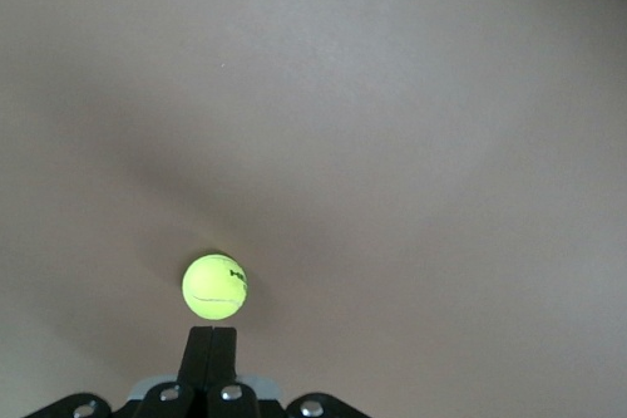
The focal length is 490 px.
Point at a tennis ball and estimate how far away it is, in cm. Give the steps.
Location: (215, 281)
Endpoints: (182, 287), (246, 287)
Size in the image = 246 - 182 = 64 px
Real size ≈ 6.7 cm
Depth = focal length × real size / size in the image = 490 × 6.7 / 64 = 51.3 cm
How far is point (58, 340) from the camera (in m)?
0.561
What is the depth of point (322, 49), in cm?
48.9
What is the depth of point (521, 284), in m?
0.530
